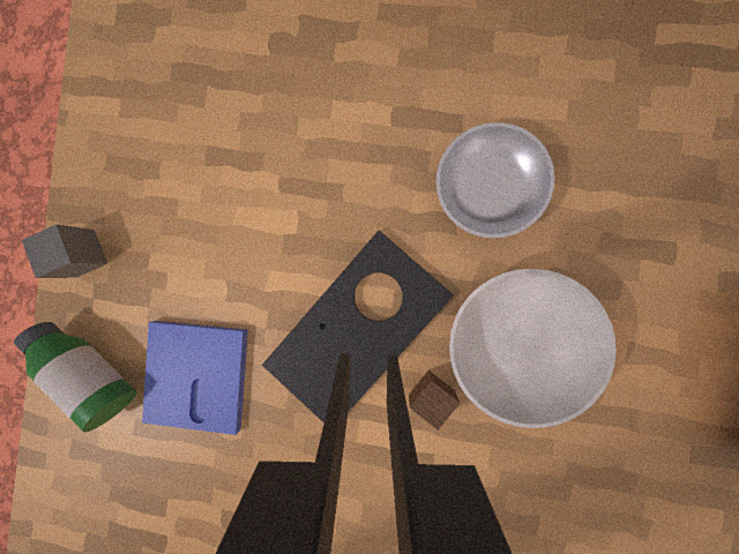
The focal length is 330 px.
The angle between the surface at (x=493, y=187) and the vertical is 90 deg.
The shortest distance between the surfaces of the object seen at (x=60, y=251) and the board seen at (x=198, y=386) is 7 centimeters.
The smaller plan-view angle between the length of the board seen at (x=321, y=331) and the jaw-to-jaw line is 50 deg.
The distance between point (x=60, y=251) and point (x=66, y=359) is 9 centimeters.
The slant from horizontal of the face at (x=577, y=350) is 43 deg.
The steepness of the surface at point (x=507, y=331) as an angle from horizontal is 0 deg.
